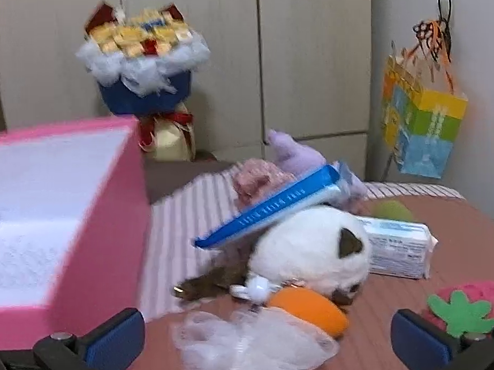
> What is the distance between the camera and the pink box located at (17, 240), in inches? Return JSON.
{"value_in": 14.5}
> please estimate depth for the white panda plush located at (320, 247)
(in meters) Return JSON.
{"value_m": 0.258}
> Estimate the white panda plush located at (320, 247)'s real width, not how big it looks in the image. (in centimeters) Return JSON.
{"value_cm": 7.6}
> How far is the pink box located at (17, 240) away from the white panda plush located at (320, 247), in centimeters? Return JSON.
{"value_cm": 31.9}
